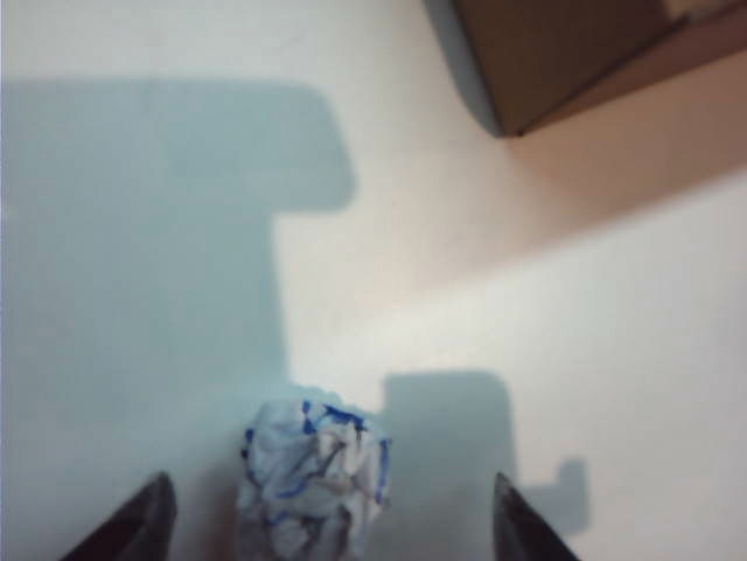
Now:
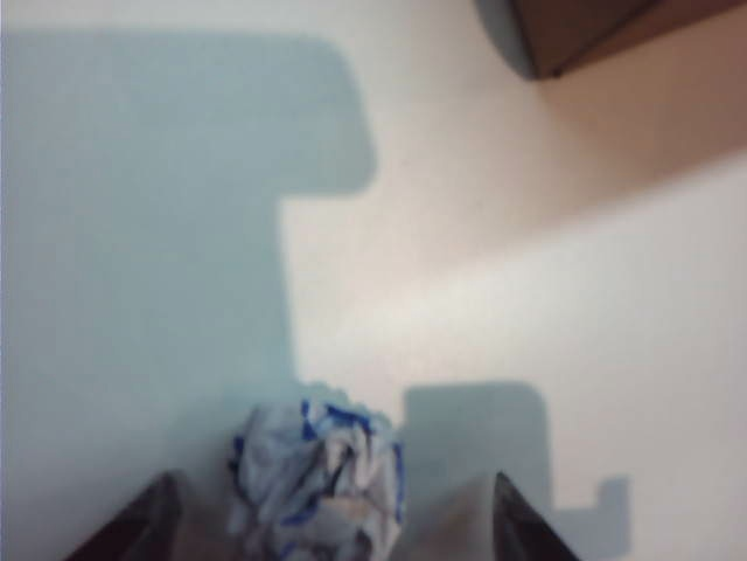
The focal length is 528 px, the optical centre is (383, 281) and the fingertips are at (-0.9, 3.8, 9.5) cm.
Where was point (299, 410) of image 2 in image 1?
[300, 408]
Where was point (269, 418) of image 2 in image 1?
[274, 413]
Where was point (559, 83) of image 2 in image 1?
[523, 141]
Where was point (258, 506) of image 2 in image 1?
[262, 486]
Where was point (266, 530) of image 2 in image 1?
[265, 503]
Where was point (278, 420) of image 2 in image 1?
[282, 415]
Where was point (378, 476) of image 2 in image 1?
[365, 464]
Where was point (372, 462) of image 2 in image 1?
[360, 453]
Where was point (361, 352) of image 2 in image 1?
[351, 360]
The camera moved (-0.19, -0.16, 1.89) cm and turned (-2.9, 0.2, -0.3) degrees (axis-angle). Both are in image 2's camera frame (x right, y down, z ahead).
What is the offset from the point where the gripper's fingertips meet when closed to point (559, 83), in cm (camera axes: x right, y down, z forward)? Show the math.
Match in image 1: (523, 141)
Lens distortion: small
Corrected for the turn = (523, 141) rotated by (2.9, -0.2, 0.3) degrees = (524, 113)
Disparity in x = 524 - 559 = -35 px
Pixels from centre = 524 - 383 = 141 px
Depth = (focal length * move right - pixels from centre * move ahead) / disparity = (528 * (-0.19) - 141 * 1.89) / (-35) = (-100.32 - 266.49) / (-35) = -366.81 / (-35) = 10.5 cm
Right of the camera = (x - centre x) * depth / focal length = (559 - 383) * 10.5 / 528 = 3.5 cm
Down from the camera = (y - centre y) * depth / focal length = (83 - 281) * 10.5 / 528 = -3.9 cm
From the fingertips = (right, down, depth) - fingertips = (3.5, -3.9, 10.5) - (-0.9, 3.8, 9.5) = (4.4, -7.7, 1.0) cm
Between the fingers? no
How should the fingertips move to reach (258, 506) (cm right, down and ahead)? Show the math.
Match in image 1: (262, 486)
Lens distortion: small
Corrected for the turn = (262, 486) rotated by (2.9, -0.2, 0.3) degrees = (261, 455)
Disparity in y = 455 - 506 = -51 px
Pixels from centre = 455 - 281 = 174 px
Depth = (focal length * move down - pixels from centre * move ahead) / disparity = (528 * (-0.16) - 174 * 1.89) / (-51) = (-84.48 - 328.86) / (-51) = -413.34 / (-51) = 8.1 cm
Right of the camera = (x - centre x) * depth / focal length = (258 - 383) * 8.1 / 528 = -1.9 cm
Down from the camera = (y - centre y) * depth / focal length = (506 - 281) * 8.1 / 528 = 3.5 cm
From the fingertips = (right, down, depth) - fingertips = (-1.9, 3.5, 8.1) - (-0.9, 3.8, 9.5) = (-1.0, -0.3, -1.4) cm
Between the fingers? yes
